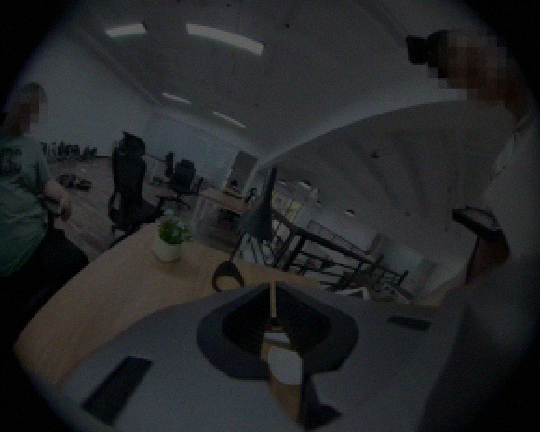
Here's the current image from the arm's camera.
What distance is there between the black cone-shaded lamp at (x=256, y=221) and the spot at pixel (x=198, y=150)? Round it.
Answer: 5.2 m or so.
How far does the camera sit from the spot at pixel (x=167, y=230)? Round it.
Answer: Around 0.4 m.
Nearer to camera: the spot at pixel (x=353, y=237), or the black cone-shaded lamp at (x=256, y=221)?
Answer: That's the black cone-shaded lamp at (x=256, y=221).
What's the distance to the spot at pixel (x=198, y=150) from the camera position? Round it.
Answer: 4.1 m or so.
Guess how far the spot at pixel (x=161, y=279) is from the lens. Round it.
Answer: Roughly 0.3 m.
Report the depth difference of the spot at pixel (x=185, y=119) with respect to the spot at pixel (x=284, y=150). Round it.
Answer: By about 0.9 m.
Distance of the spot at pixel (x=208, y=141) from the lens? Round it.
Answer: 4.2 m from the camera.
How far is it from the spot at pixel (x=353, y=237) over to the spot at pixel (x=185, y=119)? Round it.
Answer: approx 8.8 m
